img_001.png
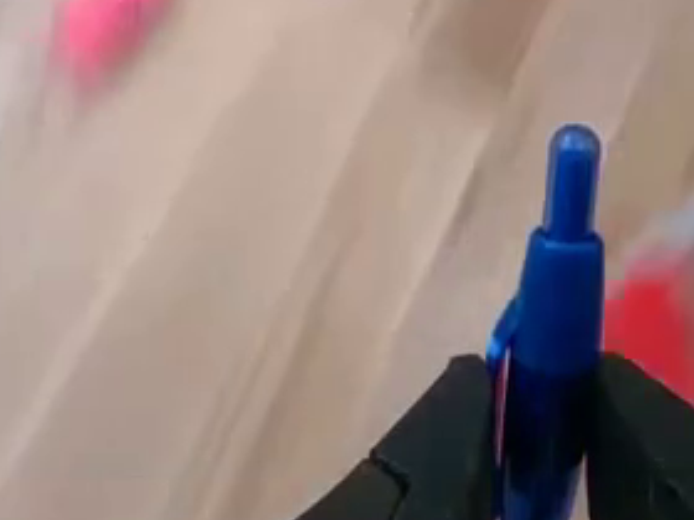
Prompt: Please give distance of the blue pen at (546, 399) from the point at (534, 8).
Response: roughly 0.244 m

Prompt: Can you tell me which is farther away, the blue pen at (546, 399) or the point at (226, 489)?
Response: It's the point at (226, 489).

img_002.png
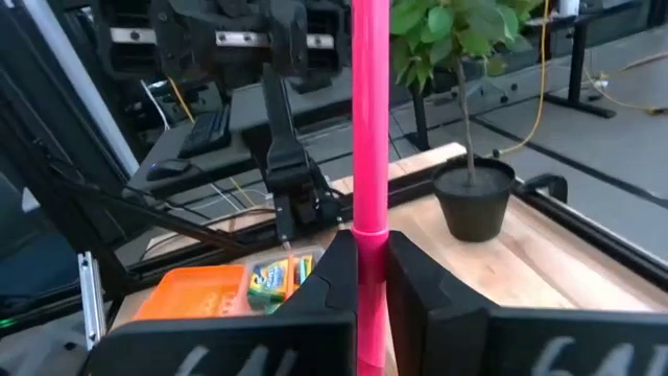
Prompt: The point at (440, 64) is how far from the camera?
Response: Somewhere near 0.385 m.

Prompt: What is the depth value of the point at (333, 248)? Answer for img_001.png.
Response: Looks like 0.280 m.

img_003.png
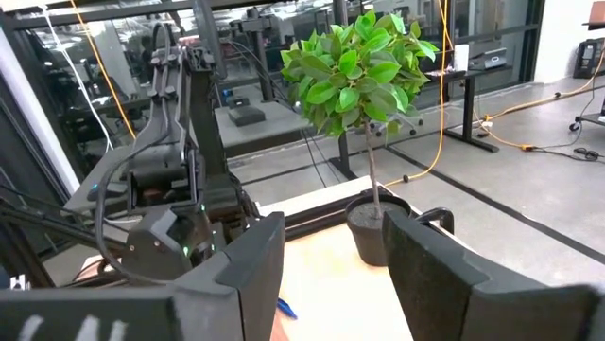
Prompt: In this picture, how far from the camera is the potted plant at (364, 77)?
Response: 0.388 m or so.

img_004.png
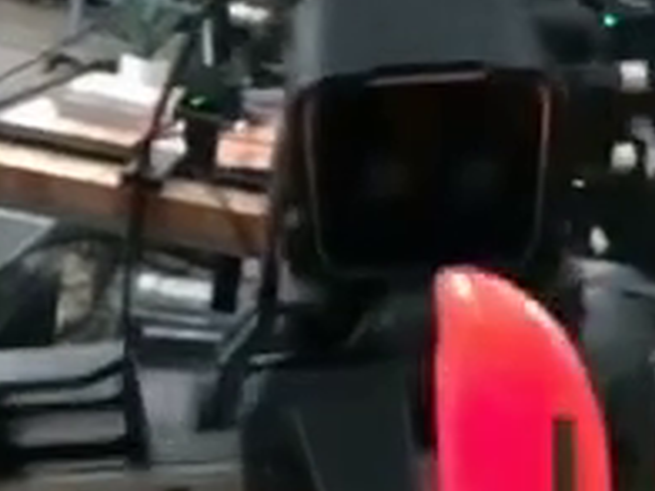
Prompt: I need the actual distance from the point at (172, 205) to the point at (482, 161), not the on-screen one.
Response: About 1.452 m.

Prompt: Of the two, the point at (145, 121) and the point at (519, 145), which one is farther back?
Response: The point at (145, 121) is more distant.

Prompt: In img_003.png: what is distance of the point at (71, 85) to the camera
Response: It's about 3.170 m away.

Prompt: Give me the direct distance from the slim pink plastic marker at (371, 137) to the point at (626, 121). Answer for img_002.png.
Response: About 3.295 m, straight-line.

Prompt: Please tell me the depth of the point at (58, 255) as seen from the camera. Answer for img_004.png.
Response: Depth: 2.258 m.

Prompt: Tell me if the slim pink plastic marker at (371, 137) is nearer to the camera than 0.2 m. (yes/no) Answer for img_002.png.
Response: Yes.

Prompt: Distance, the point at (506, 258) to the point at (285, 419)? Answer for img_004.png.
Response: It's about 0.055 m.

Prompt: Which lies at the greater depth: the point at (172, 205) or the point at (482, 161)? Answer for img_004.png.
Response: The point at (172, 205) is more distant.

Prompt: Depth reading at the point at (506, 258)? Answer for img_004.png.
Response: Estimated at 0.216 m.

